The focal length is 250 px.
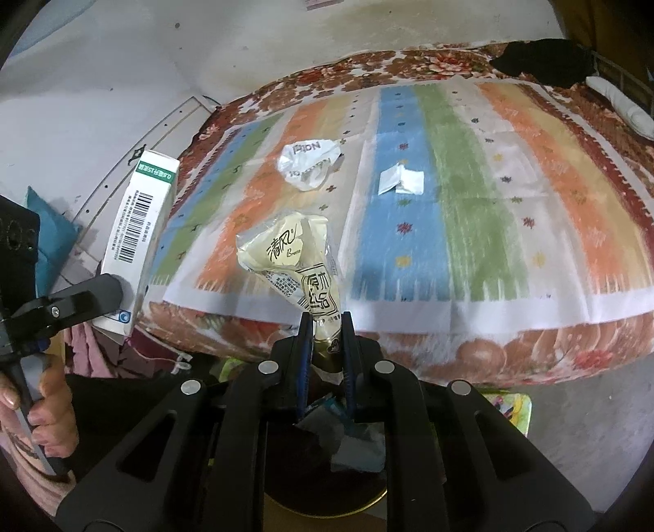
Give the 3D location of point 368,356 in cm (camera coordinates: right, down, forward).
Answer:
(1.6, 3.7, 8.8)

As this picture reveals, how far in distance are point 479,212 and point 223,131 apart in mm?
1166

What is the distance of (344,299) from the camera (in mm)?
311

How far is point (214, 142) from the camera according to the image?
99.7 cm

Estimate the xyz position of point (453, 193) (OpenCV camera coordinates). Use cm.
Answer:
(20.7, -10.5, 35.7)

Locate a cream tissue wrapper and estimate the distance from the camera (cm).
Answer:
[294,258], 11.1 cm

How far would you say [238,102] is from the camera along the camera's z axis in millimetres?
1198

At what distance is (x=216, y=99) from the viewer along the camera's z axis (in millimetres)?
1252

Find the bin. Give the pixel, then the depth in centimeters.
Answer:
(327, 463), 37.3 centimeters

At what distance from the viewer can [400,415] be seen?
0.185 ft

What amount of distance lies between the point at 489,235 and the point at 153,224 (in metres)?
0.36

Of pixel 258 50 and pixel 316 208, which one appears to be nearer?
pixel 316 208

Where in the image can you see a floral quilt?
[531, 352]

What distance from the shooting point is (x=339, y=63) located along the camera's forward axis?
96.1cm

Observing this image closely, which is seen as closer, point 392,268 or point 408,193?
point 392,268

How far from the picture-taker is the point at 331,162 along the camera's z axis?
473 mm

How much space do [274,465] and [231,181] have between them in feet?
2.26

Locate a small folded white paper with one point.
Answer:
(401, 182)

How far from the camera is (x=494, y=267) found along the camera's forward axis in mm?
261

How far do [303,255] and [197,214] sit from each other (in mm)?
613

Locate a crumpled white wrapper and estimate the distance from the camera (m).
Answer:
[309,164], 0.463 m

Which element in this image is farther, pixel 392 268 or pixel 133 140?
pixel 133 140
